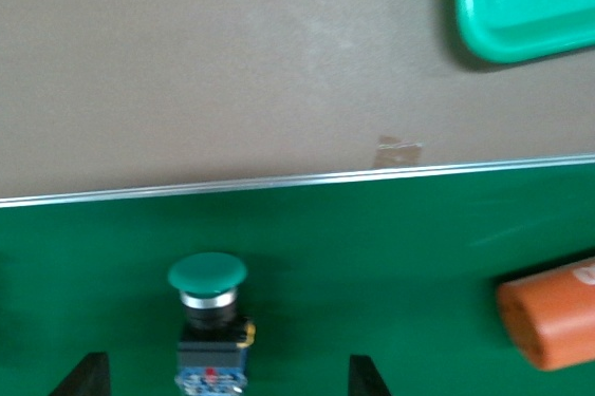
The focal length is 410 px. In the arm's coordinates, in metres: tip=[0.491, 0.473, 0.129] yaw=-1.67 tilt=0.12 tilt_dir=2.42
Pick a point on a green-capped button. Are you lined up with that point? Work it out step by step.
Green-capped button: at (206, 274)
Spot straight below the gripper: (247, 298)
Error right in the picture ≈ -0.019 m
Error up in the picture ≈ 0.020 m
Picture right, in the arm's axes = (cos(yaw), sin(yaw)) = (cos(-1.67), sin(-1.67)) = (-0.099, -0.995)
Picture up, in the arm's axes = (-sin(yaw), cos(yaw)) = (0.995, -0.099)
Move = error right × picture right + error up × picture up = -0.019 × (-0.099, -0.995) + 0.020 × (0.995, -0.099) = (0.022, 0.017) m
Target = tip + move = (0.491, 0.473) + (0.022, 0.017) = (0.513, 0.490) m
Distance to move = √(0.022² + 0.017²) = 0.028 m
Lined up (within 0.02 m)? 0.028 ≥ 0.02, so no
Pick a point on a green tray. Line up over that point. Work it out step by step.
Green tray: at (521, 10)
Spot straight below the gripper: (247, 298)
Error right in the picture ≈ 0.165 m
Error up in the picture ≈ 0.161 m
Picture right, in the arm's axes = (cos(yaw), sin(yaw)) = (cos(-1.67), sin(-1.67)) = (-0.099, -0.995)
Picture up, in the arm's axes = (-sin(yaw), cos(yaw)) = (0.995, -0.099)
Move = error right × picture right + error up × picture up = 0.165 × (-0.099, -0.995) + 0.161 × (0.995, -0.099) = (0.144, -0.180) m
Target = tip + move = (0.491, 0.473) + (0.144, -0.180) = (0.635, 0.293) m
Distance to move = √(0.144² + (-0.180)²) = 0.231 m
Lined up before the move (within 0.02 m)? 0.231 ≥ 0.02, so no
